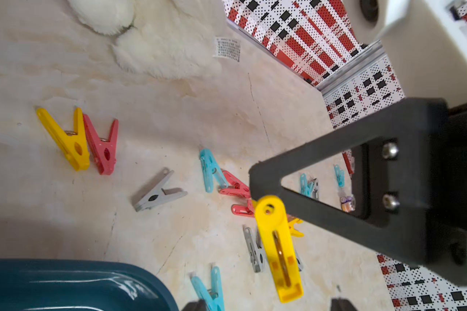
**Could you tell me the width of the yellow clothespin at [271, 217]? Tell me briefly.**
Just about 1.1 cm.

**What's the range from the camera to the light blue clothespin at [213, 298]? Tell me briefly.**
25.5 cm, roughly.

